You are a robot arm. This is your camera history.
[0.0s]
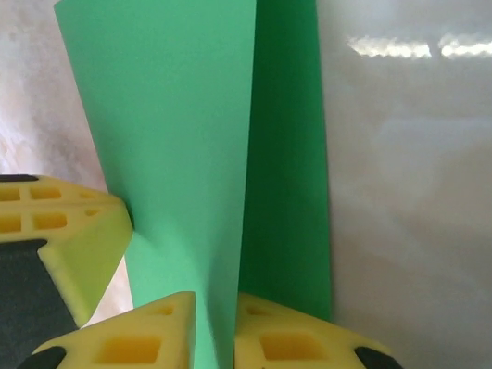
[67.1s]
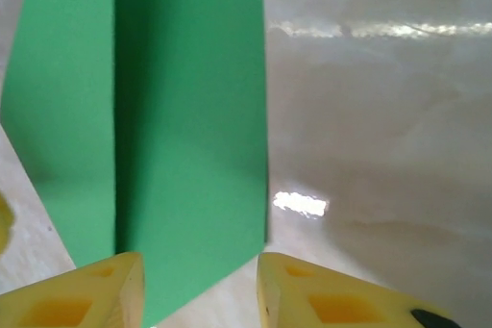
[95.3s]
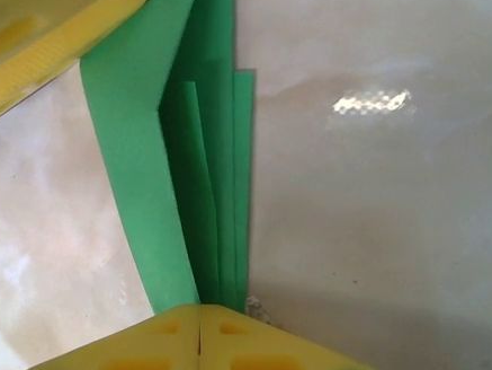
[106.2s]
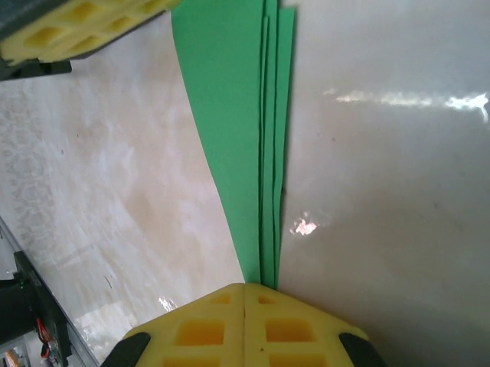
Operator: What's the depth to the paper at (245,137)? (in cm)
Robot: 8.0 cm
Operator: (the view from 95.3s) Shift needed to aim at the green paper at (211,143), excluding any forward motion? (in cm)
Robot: 0.2 cm right / 3.5 cm up
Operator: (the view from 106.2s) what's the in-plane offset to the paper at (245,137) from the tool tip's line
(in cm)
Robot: 0.1 cm left / 4.9 cm up
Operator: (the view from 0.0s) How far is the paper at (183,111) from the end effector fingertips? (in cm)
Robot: 5.0 cm
